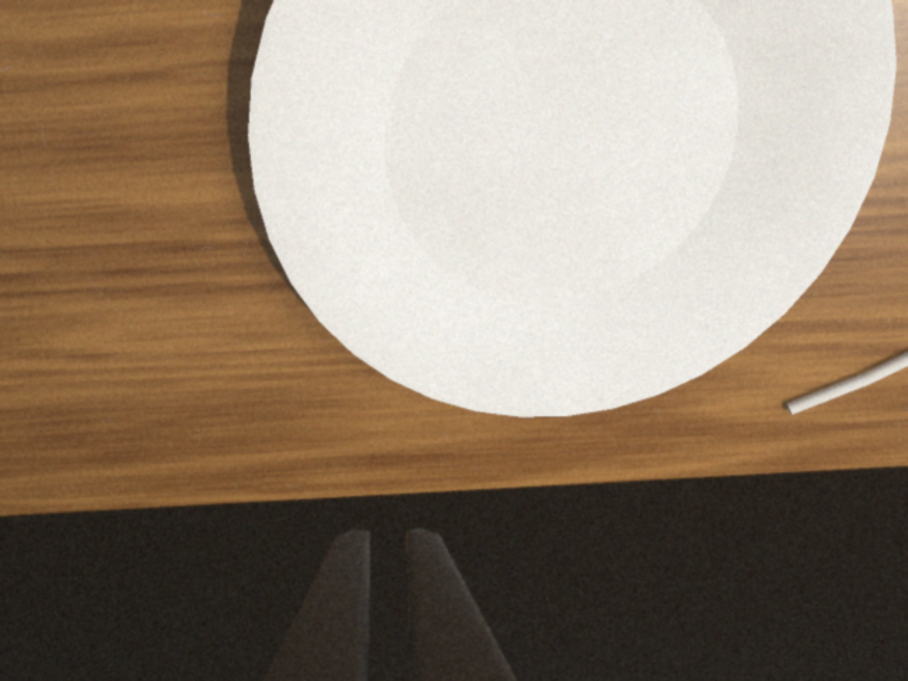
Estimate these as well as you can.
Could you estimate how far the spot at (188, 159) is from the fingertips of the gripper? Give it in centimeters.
about 27.2 centimetres

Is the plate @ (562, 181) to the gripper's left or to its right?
right

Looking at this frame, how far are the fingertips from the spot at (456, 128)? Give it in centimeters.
about 25.5 centimetres

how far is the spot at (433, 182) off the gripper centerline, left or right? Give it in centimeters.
right by 2.1 centimetres

